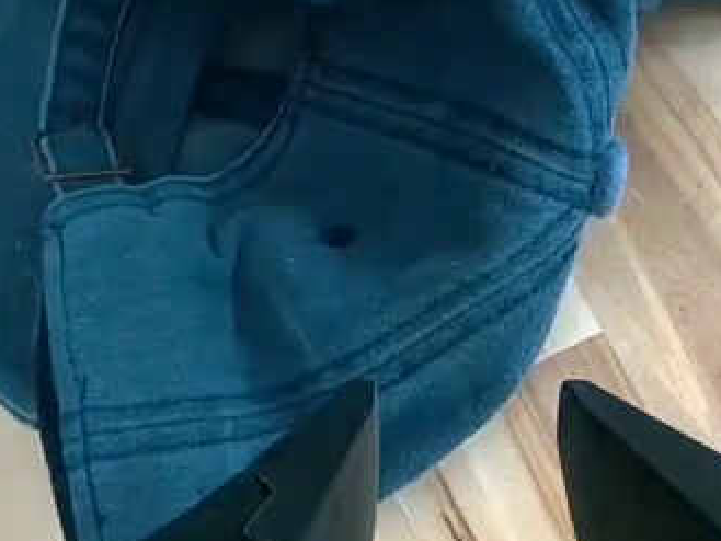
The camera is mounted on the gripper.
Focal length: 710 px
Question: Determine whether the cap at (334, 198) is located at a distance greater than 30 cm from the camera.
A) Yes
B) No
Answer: B

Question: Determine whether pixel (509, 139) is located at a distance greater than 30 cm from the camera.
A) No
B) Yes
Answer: A

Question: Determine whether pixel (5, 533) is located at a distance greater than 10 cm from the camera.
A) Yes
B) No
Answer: A

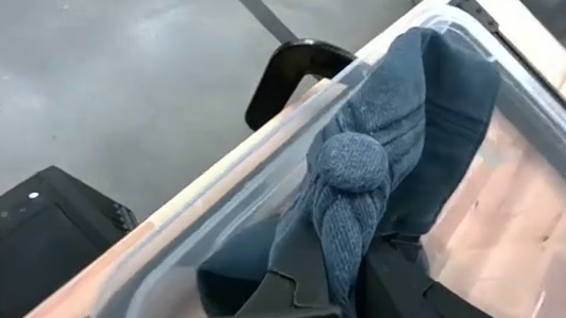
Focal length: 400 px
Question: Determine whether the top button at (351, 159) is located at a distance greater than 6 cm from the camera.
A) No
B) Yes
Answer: B

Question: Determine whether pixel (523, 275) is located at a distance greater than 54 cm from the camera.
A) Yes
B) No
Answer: B

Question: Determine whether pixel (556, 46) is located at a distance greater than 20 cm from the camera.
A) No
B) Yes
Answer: B

